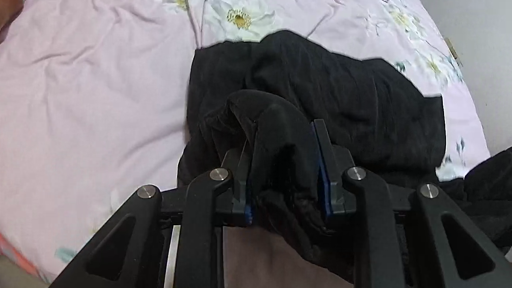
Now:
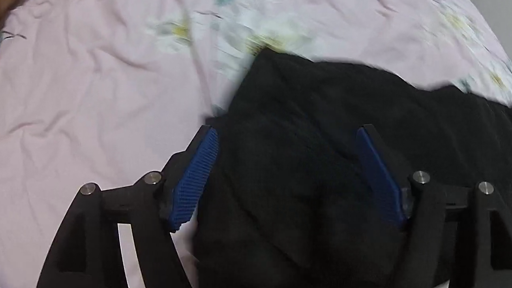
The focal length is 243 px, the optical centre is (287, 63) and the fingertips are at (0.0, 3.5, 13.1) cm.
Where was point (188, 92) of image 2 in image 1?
[185, 38]
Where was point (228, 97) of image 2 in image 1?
[212, 42]
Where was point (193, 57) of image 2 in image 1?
[189, 17]
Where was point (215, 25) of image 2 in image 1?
out of view
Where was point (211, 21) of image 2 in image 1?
out of view
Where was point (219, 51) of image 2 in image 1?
[208, 14]
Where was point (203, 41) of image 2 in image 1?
[197, 8]
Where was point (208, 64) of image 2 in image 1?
[200, 21]
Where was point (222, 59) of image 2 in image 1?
[209, 19]
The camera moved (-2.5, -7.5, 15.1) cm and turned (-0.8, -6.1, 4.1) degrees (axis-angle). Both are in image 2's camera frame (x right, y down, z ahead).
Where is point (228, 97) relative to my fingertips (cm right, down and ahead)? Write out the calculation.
Match in image 1: (212, 42)
Lens distortion: small
With the camera's turn undone = (212, 42) rotated by (0.8, 6.1, -4.1) degrees = (238, 44)
Shift in y = 44 - 97 = -53 px
Pixels from centre = 44 - 63 = -19 px
Depth = (focal length × move down - pixels from centre × move ahead) / shift = (243 × (-7.5) - (-19) × 15.1) / (-53) = (-1822.5 - (-286.9)) / (-53) = -1535.6 / (-53) = 29.0 cm
Right of the camera ≈ -7.2 cm
Down from the camera ≈ 4.2 cm
From the fingertips = (right, down, depth) - fingertips = (-7.2, 4.2, 29.0) - (0.0, 3.5, 13.1) = (-7.2, 0.7, 15.9) cm
Would the fingertips close on that exact spot? no
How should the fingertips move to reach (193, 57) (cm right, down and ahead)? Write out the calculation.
Match in image 1: (189, 17)
Lens distortion: too large to triangulate
Estimated depth ≈ 31.2 cm
Right of the camera ≈ -12.8 cm
Down from the camera ≈ -0.8 cm
From the fingertips = (right, down, depth) - fingertips = (-12.8, -0.8, 31.2) - (0.0, 3.5, 13.1) = (-12.8, -4.3, 18.1) cm
Would the fingertips close on that exact spot? no
